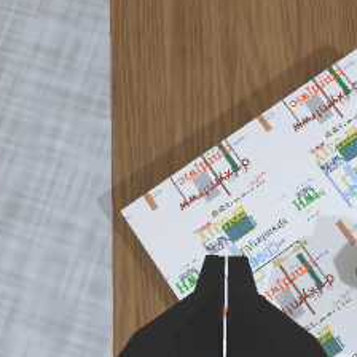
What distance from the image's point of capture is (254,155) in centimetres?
23.5

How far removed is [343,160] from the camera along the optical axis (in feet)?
0.751

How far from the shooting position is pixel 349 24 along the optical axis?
256mm

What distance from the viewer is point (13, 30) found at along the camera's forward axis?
0.279 meters

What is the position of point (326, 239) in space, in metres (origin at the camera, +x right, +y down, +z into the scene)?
(0.073, 0.030, 0.223)

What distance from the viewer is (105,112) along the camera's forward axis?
0.263 m

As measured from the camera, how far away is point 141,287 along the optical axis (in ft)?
0.798

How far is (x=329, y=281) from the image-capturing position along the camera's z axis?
219mm

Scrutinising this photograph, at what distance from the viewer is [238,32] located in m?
0.263

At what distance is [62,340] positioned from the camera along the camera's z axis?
24.4 centimetres
